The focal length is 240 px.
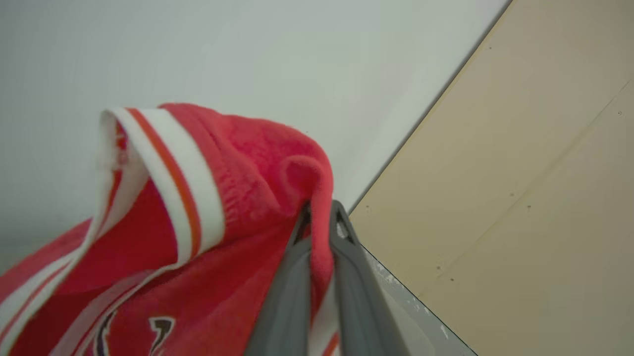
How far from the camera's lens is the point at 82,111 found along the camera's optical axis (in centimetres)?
32.3

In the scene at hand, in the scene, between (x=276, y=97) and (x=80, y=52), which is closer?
(x=80, y=52)

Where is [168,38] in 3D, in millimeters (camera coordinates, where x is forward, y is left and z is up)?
(339, 210, 189)

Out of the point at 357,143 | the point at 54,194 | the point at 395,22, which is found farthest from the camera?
the point at 357,143

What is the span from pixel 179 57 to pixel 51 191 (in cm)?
28.4

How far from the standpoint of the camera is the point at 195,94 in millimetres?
416

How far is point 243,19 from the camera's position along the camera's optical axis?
39.1cm

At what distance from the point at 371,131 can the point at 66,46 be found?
31.67 inches

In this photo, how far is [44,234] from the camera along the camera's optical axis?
38.1cm

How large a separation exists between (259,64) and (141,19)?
0.20 m

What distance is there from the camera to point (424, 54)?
769mm

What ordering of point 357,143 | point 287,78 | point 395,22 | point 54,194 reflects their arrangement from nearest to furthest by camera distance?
1. point 54,194
2. point 287,78
3. point 395,22
4. point 357,143

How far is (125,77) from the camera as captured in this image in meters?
0.33

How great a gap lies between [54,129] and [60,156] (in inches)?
1.85

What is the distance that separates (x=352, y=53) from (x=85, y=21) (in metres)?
0.51

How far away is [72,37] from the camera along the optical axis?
0.887 ft

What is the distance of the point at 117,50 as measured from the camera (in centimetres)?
30.8

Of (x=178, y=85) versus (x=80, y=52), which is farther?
(x=178, y=85)

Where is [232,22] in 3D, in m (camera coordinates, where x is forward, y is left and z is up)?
(0.383, 0.132, 0.238)

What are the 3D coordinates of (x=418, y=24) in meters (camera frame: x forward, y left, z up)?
(0.705, -0.302, 0.430)

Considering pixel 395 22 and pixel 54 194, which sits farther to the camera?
pixel 395 22

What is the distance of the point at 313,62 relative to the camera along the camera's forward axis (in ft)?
1.81

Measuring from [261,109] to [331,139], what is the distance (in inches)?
11.98
